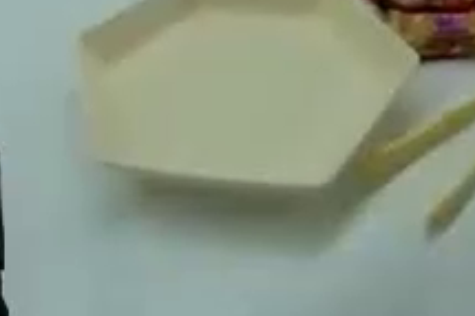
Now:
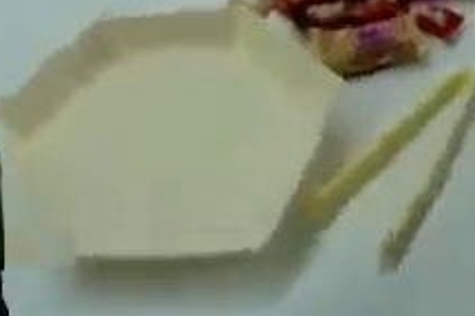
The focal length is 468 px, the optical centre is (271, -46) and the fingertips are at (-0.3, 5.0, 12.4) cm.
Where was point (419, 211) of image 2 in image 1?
[469, 188]
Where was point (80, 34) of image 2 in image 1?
out of view
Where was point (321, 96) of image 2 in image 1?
[395, 68]
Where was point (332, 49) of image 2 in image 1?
[410, 30]
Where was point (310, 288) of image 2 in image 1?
[356, 244]
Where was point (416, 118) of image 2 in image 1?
out of view
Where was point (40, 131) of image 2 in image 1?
[122, 62]
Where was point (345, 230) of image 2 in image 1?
[397, 196]
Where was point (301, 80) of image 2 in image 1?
[378, 52]
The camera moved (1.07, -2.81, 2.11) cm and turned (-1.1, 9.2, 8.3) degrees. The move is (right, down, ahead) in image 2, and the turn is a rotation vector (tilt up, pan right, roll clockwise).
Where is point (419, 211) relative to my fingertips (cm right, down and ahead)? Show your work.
Same point in image 1: (469, 188)
Lens distortion: too large to triangulate
Depth by eye ≈ 21.6 cm
Right of the camera ≈ 8.0 cm
Down from the camera ≈ 13.8 cm
From the fingertips = (right, down, depth) − fingertips = (8.0, 13.8, 21.6) − (-0.3, 5.0, 12.4) = (8.3, 8.8, 9.2) cm
Between the fingers? no
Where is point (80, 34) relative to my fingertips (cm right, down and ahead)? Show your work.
Same point in image 1: out of view, so can't triangulate
Depth by eye ≈ 33.0 cm
Right of the camera ≈ -14.4 cm
Down from the camera ≈ 6.1 cm
From the fingertips = (right, down, depth) − fingertips = (-14.4, 6.1, 33.0) − (-0.3, 5.0, 12.4) = (-14.1, 1.1, 20.6) cm
Between the fingers? no
